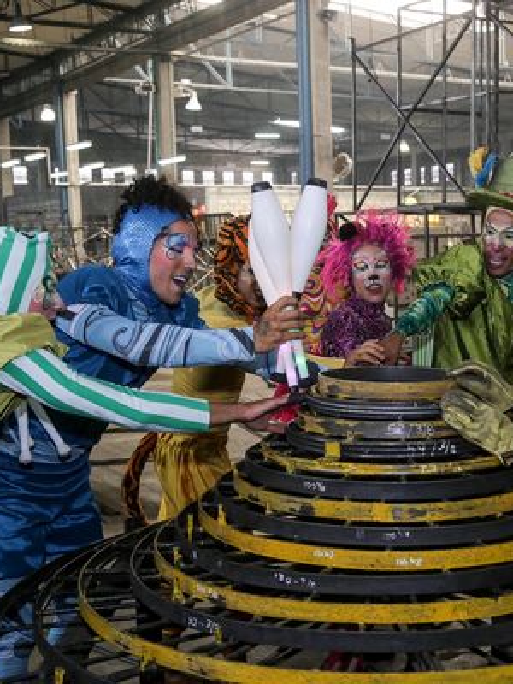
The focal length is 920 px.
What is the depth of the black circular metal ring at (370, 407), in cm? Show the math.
Edges: (299, 405), (441, 412)
True span ≈ 32.8 cm
Span in the image = √((441 − 299)² + (412 − 405)²) = 142 px
Depth = focal length × true span / span in the image = 920 × 32.8 / 142 = 212.5 cm
